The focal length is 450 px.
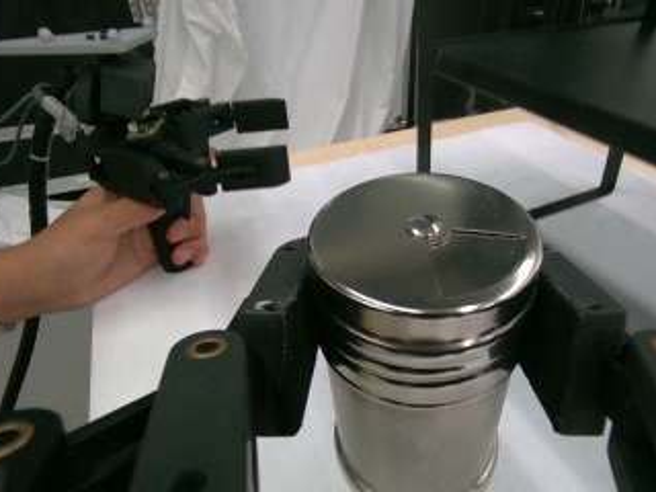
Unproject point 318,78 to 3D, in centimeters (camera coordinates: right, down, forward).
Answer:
(-2.9, -59.7, 159.5)

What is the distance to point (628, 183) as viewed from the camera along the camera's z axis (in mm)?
407

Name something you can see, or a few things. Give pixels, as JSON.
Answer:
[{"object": "shiny steel canister", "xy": [423, 316]}]

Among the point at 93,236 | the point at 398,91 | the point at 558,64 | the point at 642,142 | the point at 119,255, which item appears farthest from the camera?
the point at 398,91

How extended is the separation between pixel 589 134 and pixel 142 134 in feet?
0.80

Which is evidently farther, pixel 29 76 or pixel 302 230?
pixel 29 76

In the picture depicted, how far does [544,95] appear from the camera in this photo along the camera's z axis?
0.643ft

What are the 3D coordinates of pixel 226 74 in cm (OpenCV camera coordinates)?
(-33.6, -57.5, 152.8)

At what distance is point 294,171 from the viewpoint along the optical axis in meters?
0.47

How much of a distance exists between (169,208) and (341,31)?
1.48 m

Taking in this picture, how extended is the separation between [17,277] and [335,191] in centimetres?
25.2

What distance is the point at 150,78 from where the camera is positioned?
0.924 feet

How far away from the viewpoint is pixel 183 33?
1.46 metres

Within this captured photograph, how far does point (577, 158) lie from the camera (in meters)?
0.46

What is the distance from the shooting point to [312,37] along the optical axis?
1537 millimetres

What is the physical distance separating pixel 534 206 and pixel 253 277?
0.830ft

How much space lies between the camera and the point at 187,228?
1.074 feet

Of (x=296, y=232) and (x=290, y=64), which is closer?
(x=296, y=232)
